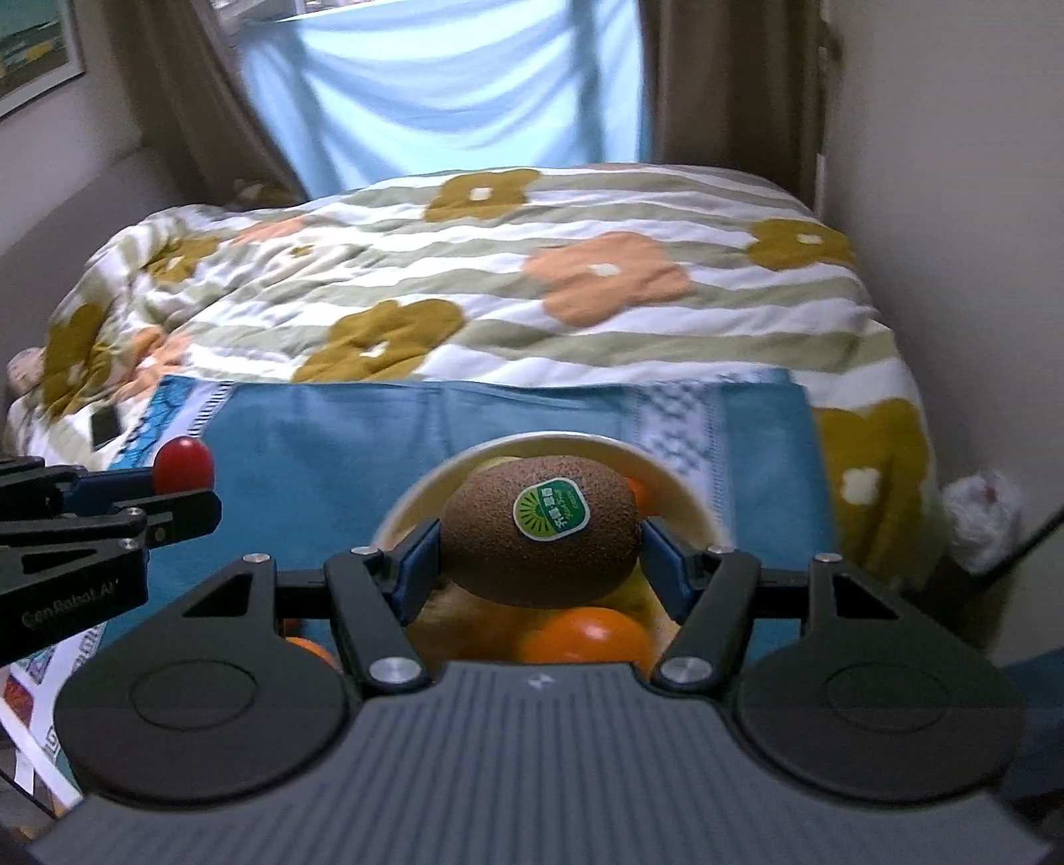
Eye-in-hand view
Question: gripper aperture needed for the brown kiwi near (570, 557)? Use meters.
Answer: 0.053

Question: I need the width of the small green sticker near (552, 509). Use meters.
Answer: 0.019

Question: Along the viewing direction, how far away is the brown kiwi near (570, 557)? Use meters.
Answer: 0.120

